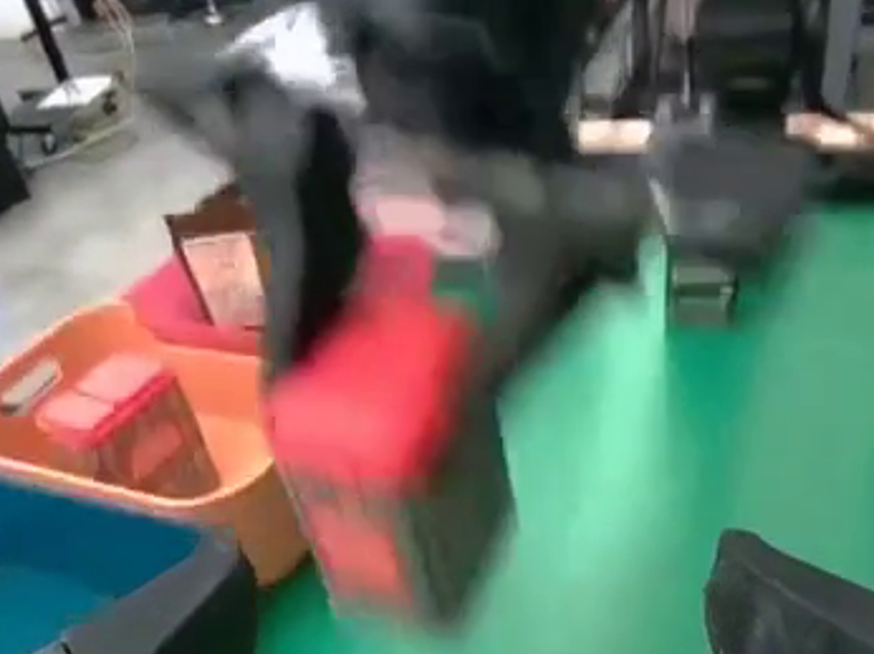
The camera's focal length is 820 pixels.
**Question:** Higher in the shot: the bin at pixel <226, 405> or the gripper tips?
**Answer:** The bin at pixel <226, 405> is higher in the shot.

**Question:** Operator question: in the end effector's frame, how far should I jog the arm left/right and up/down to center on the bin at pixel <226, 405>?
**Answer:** The gripper should go 12.5 cm left and 10.5 cm down.

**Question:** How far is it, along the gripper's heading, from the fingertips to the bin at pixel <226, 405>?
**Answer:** Something like 40.1 cm.

